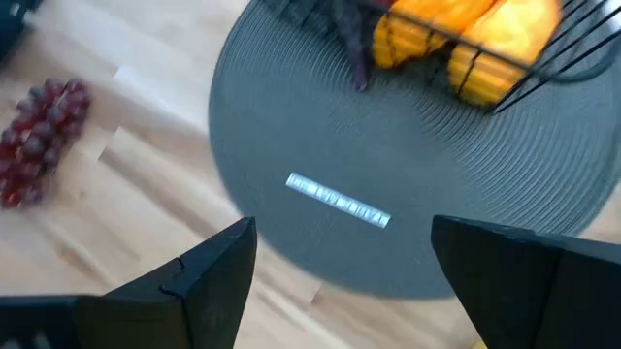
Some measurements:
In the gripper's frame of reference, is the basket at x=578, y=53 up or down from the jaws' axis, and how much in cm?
5.9 up

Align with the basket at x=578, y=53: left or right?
right

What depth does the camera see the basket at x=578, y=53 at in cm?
26.7

